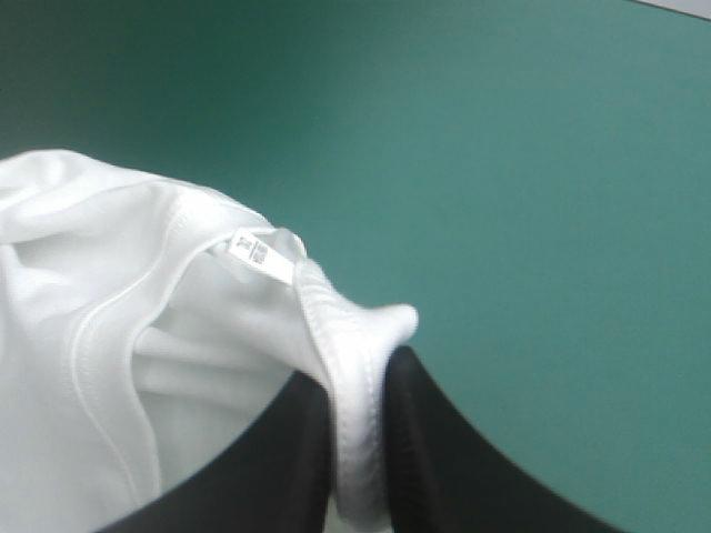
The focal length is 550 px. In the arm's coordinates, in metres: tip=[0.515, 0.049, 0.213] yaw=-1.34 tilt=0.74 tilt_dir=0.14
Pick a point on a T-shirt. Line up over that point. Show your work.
T-shirt: pixel (354, 332)
Going straight down, the gripper lands at: (360, 384)
Gap right in the image ≈ -0.003 m
Gap up in the image ≈ 0.008 m
Image right, in the arm's axes = (cos(yaw), sin(yaw)) = (cos(-1.34), sin(-1.34)) = (0.229, -0.973)
Image up, in the arm's axes = (-sin(yaw), cos(yaw)) = (0.973, 0.229)
Move = gap right * image right + gap up * image up = -0.003 * (0.229, -0.973) + 0.008 * (0.973, 0.229) = (0.007, 0.005) m
New position = tip + move = (0.515, 0.049) + (0.007, 0.005) = (0.522, 0.054) m
Length of the move = sqrt(0.007^2 + 0.005^2) = 0.009 m
Lined up before the move (within 0.02 m)? 0.009 < 0.02, so yes
